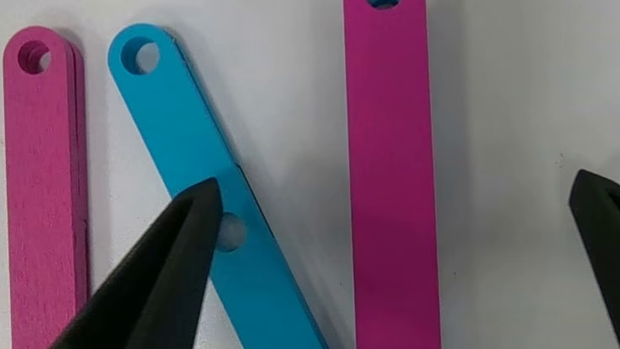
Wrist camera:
The pink strip near (393,241) appears at a camera distance of 123 mm.
From the lens, the surface at (260,82) is about 146 mm away.
The distance between the camera and the surface at (139,333) comes out to 82 mm.
The photo places the surface at (459,213) at a depth of 133 mm.
From the surface at (500,170) to the pink strip near (393,241) it is 34 mm.
The distance from the surface at (459,213) to the surface at (339,164) is 32 mm.
